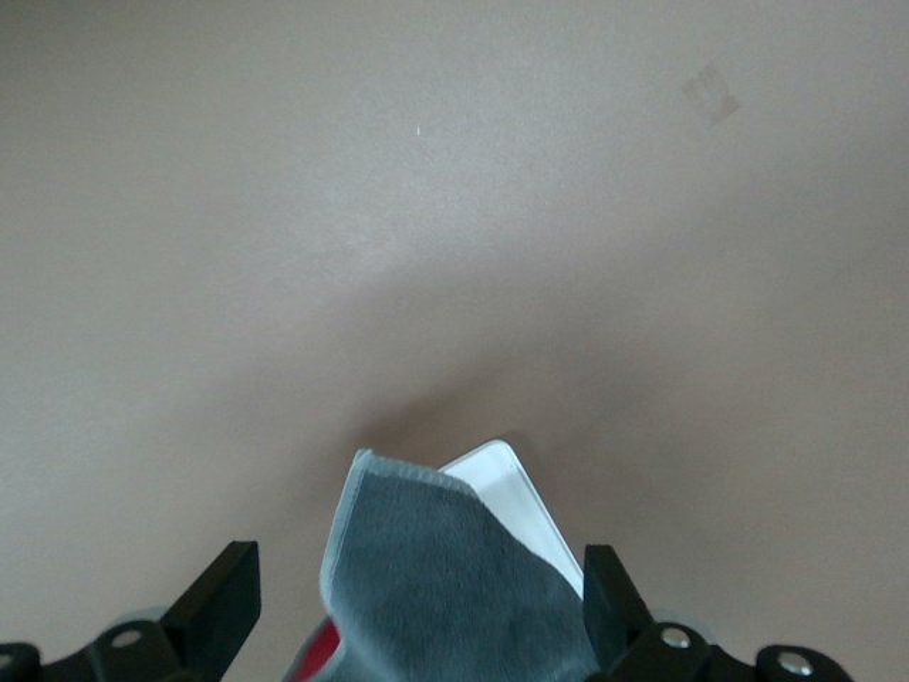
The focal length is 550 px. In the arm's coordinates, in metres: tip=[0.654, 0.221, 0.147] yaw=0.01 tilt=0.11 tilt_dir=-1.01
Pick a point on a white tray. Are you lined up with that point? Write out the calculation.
White tray: at (514, 500)
Spot straight below the gripper: (425, 493)
Error right in the picture ~ 0.050 m
Error up in the picture ~ -0.057 m
Picture right, in the arm's axes = (cos(yaw), sin(yaw)) = (cos(0.01), sin(0.01)) = (1.000, 0.010)
Picture up, in the arm's axes = (-sin(yaw), cos(yaw)) = (-0.010, 1.000)
Move = error right * picture right + error up * picture up = 0.050 * (1.000, 0.010) + (-0.057) * (-0.010, 1.000) = (0.051, -0.057) m
Goal = tip + move = (0.654, 0.221) + (0.051, -0.057) = (0.705, 0.164) m
Distance to move = sqrt(0.051**2 + (-0.057)**2) = 0.076 m
Lined up (within 0.02 m)? 0.076 >= 0.02, so no
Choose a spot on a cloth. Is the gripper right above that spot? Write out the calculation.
Cloth: at (450, 583)
Spot straight below the gripper: (425, 493)
Error right in the picture ~ 0.009 m
Error up in the picture ~ -0.031 m
Picture right, in the arm's axes = (cos(yaw), sin(yaw)) = (cos(0.01), sin(0.01)) = (1.000, 0.010)
Picture up, in the arm's axes = (-sin(yaw), cos(yaw)) = (-0.010, 1.000)
Move = error right * picture right + error up * picture up = 0.009 * (1.000, 0.010) + (-0.031) * (-0.010, 1.000) = (0.009, -0.031) m
Goal = tip + move = (0.654, 0.221) + (0.009, -0.031) = (0.663, 0.190) m
Distance to move = sqrt(0.009**2 + (-0.031)**2) = 0.032 m
Lined up (within 0.02 m)? 0.032 >= 0.02, so no
